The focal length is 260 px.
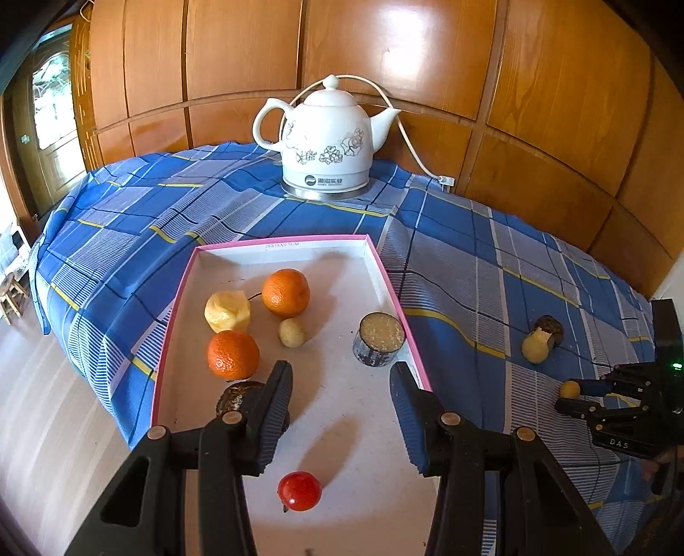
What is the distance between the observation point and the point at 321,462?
0.149m

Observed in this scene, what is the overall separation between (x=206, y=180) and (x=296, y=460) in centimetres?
50.3

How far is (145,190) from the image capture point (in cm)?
42.2

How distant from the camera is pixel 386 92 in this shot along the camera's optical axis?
394mm

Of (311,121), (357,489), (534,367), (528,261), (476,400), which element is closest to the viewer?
(357,489)

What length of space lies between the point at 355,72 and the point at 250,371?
1.805 ft

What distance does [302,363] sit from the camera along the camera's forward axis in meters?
0.199

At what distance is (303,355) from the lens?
0.668ft

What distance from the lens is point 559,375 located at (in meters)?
0.207

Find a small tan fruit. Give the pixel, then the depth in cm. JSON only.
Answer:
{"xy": [292, 332], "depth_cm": 19.4}

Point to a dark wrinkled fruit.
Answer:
[237, 396]

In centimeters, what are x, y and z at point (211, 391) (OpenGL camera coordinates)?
(-9.8, -7.1, -17.4)

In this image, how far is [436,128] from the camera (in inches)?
16.34

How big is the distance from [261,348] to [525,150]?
1.877ft

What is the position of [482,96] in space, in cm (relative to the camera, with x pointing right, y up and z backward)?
(27.0, 38.2, -33.0)

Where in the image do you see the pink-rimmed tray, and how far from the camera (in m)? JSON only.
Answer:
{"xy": [381, 276], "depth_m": 0.235}

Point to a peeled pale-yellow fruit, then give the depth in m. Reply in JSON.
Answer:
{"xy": [227, 311], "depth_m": 0.191}

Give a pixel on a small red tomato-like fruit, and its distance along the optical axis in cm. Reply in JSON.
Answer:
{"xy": [299, 491], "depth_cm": 11.8}

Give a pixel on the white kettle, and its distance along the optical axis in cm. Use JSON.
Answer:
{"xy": [323, 141], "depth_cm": 32.0}

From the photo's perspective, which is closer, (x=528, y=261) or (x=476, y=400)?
(x=476, y=400)

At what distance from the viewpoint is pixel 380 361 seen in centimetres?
19.3

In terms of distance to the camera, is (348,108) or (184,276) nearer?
(184,276)

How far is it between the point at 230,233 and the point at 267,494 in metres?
0.294
